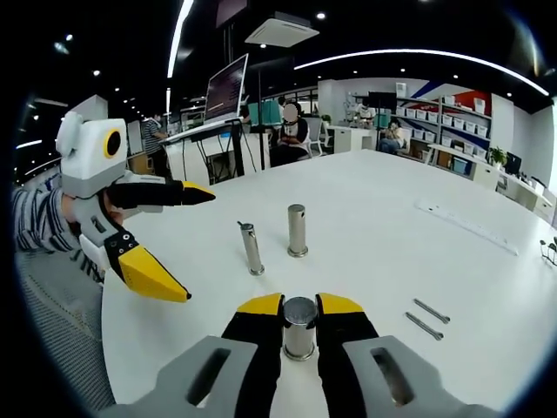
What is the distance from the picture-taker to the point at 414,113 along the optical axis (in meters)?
3.500

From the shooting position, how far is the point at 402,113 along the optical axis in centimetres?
379.6

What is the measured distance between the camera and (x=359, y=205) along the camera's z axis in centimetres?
34.3

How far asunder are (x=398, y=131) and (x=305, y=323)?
15.084ft

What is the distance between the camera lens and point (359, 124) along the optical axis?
387.2cm

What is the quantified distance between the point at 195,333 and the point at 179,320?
24mm

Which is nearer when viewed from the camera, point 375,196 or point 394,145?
point 375,196

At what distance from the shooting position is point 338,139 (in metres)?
3.226

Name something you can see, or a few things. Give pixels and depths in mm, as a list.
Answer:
- held pin (299, 335): 94 mm

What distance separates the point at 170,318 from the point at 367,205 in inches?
14.41

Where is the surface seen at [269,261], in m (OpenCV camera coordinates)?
(-0.025, 0.060, 0.221)

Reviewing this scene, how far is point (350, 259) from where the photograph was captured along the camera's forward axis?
21.6 cm

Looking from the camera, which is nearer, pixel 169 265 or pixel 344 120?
pixel 169 265

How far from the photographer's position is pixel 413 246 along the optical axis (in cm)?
22.4

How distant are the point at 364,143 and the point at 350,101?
268.0cm

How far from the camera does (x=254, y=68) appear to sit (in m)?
1.432

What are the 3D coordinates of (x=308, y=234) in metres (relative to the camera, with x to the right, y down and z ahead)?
(0.027, 0.032, 0.267)

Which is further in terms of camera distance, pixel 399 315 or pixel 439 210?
pixel 439 210
